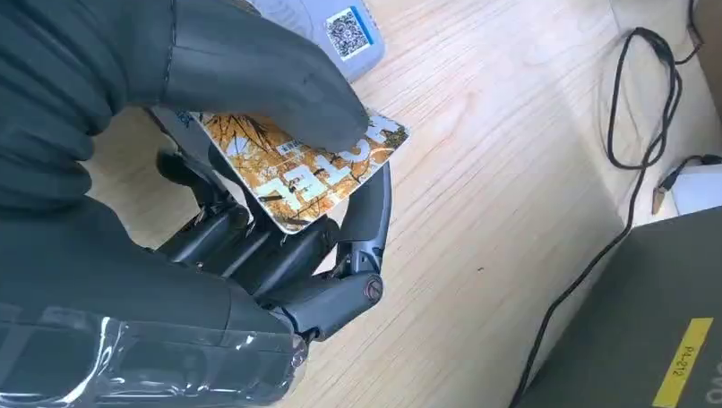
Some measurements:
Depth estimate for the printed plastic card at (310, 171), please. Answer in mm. 123 millimetres
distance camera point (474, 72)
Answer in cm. 29.8 centimetres
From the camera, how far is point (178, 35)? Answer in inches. 2.9 inches
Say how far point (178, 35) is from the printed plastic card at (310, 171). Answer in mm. 57 millimetres
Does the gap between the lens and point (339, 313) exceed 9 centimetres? yep
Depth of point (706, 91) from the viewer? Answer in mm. 534 millimetres
